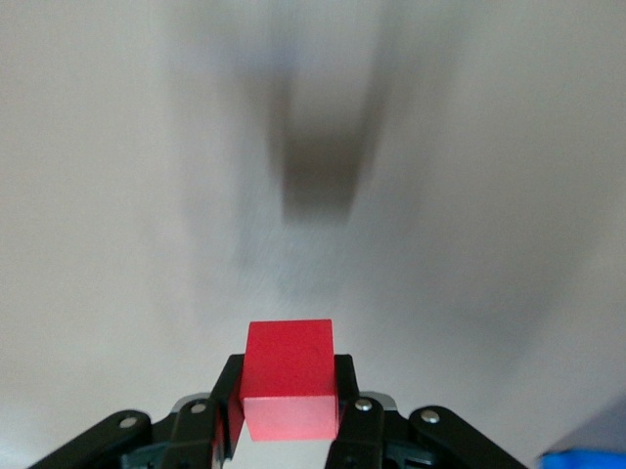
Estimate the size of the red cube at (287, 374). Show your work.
Physical span ≈ 4.6 cm
Opposite edges: (286, 321), (290, 439)
Span in the image = √((290 - 286)² + (439 - 321)²) = 118 px
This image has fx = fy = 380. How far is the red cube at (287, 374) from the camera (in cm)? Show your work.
Distance from the camera = focal length × physical span / span in the image = 380 × 4.6 / 118 = 14.8 cm
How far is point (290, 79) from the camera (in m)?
0.172
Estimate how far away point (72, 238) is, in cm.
22.1
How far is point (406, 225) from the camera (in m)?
0.216
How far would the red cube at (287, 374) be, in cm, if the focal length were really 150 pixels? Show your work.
Distance from the camera = focal length × physical span / span in the image = 150 × 4.6 / 118 = 5.8 cm
